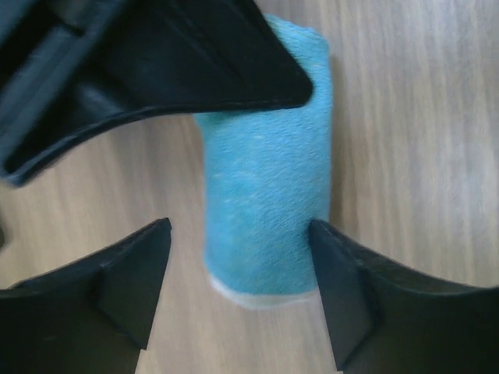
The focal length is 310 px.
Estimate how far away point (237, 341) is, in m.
0.22
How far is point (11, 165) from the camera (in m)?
0.09
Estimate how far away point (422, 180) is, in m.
0.16
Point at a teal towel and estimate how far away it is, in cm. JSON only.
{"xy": [267, 159], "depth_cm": 13.4}
